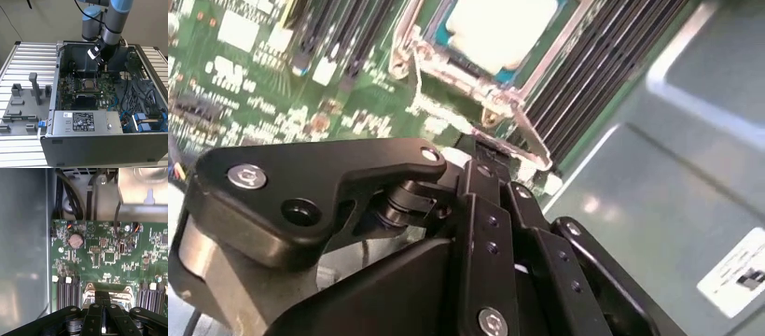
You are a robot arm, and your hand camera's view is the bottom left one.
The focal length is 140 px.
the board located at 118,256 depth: 7.6 in
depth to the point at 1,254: 4.9 in
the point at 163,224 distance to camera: 7.0 in
